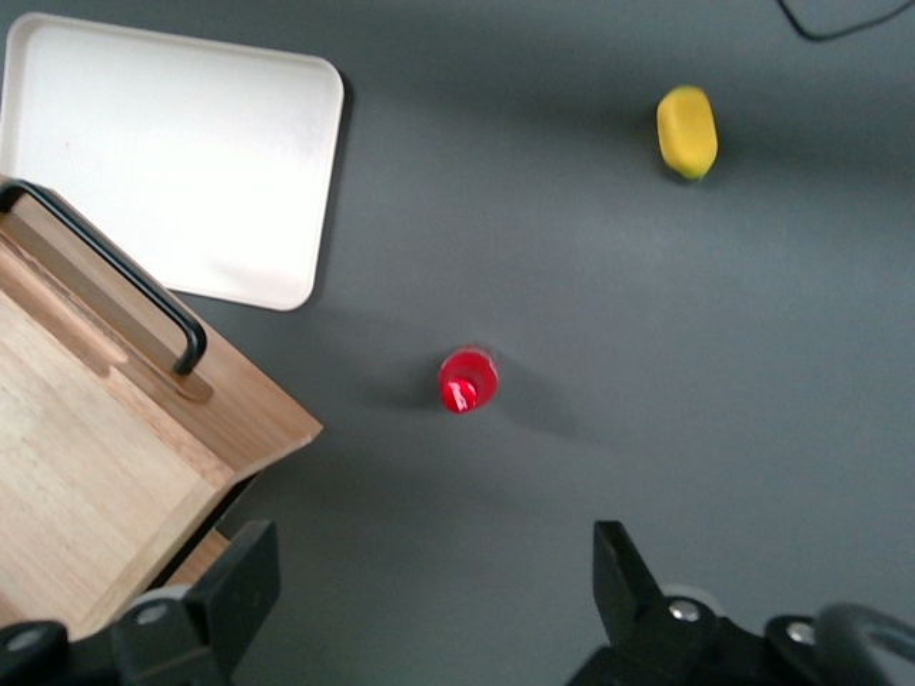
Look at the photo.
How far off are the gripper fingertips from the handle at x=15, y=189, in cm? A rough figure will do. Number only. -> 37
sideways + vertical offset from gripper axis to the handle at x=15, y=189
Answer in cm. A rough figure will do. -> 28 left, 13 up
